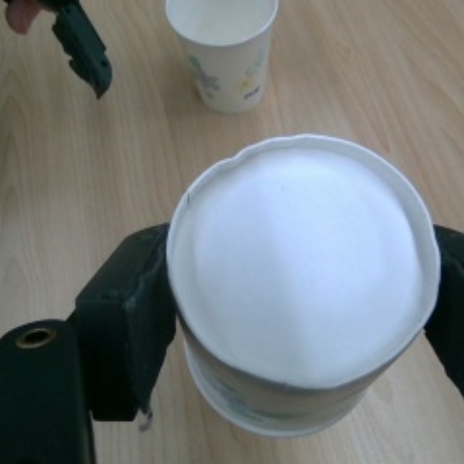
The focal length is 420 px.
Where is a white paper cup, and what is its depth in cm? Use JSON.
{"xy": [304, 256], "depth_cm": 8.3}
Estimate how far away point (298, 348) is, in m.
0.076
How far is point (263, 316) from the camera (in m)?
0.079
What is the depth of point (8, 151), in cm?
32.7
